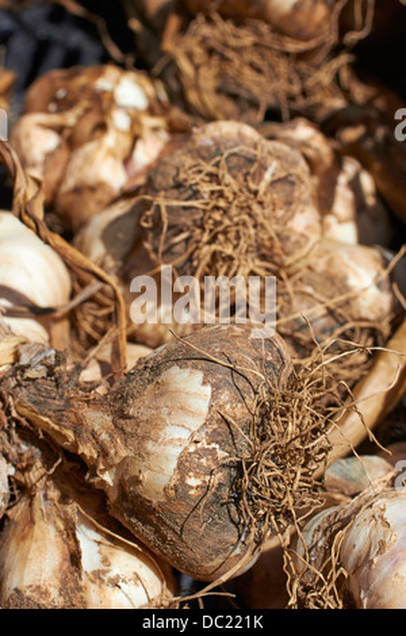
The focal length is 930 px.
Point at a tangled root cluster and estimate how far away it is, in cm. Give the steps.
Location: (287, 449)
Edge pixels: (261, 541), (314, 363)
Span in the image = sqrt((314 - 261)**2 + (541 - 363)**2) = 186 px
Actual span ~ 4.4 cm
Distance from the camera = focal length * actual span / span in the image = 930 * 4.4 / 186 = 22.0 cm
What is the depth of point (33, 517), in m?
0.233
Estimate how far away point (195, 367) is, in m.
0.219
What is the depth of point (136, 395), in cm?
22.3
